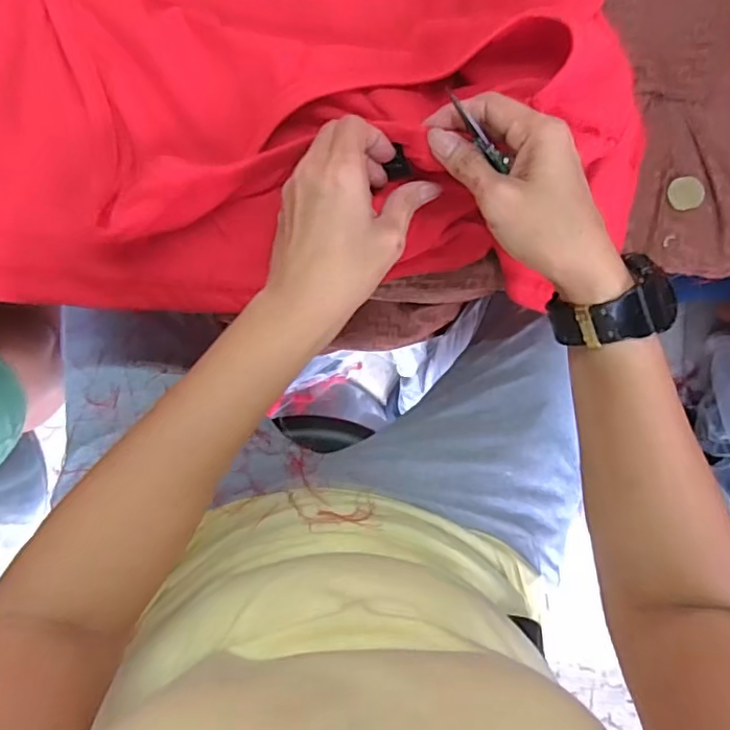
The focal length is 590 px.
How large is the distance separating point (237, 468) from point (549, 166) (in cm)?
35.5

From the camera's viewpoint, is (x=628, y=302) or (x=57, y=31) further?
(x=57, y=31)

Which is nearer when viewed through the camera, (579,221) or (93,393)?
(579,221)

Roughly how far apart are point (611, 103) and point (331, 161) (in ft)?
0.620

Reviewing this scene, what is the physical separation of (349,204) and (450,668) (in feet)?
0.798

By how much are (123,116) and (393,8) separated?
212mm

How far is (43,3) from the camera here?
1.169 feet

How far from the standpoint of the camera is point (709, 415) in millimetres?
1039

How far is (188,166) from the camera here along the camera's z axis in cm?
32.9

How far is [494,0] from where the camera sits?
1.312 feet

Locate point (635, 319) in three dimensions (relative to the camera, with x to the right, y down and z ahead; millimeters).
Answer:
(147, -27, 317)

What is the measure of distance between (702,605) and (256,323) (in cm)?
29.2

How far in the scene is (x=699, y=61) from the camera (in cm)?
45.2

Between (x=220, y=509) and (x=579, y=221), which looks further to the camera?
(x=220, y=509)

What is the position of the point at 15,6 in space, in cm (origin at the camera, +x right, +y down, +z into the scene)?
(-22.9, -23.7, 36.0)

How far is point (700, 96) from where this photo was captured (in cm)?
45.5

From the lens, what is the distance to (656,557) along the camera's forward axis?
346 millimetres

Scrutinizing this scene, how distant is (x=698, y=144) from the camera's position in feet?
1.501

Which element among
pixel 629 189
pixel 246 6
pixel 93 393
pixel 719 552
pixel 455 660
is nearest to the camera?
pixel 455 660

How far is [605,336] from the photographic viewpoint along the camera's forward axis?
0.322 meters

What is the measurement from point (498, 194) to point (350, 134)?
0.315 ft

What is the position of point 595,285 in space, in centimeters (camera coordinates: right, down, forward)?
(12.5, -4.5, 31.3)

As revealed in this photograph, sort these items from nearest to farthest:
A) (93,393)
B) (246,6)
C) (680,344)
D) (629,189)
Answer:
1. (246,6)
2. (629,189)
3. (93,393)
4. (680,344)
